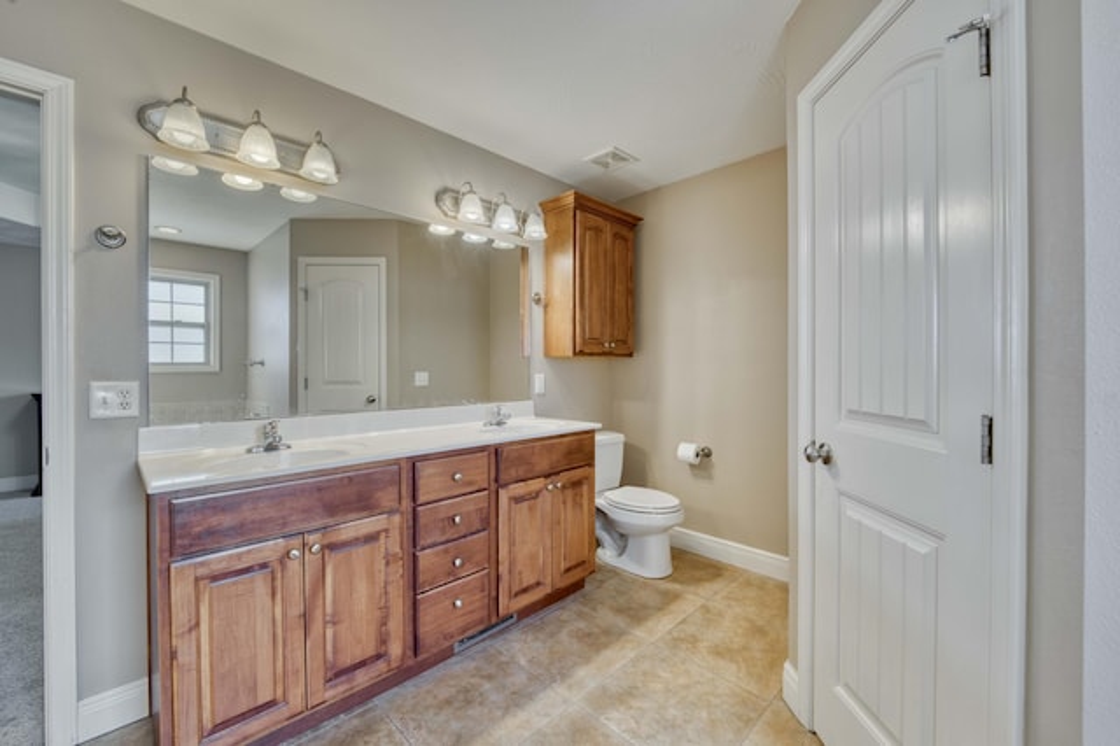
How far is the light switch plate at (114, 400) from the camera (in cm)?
148.8
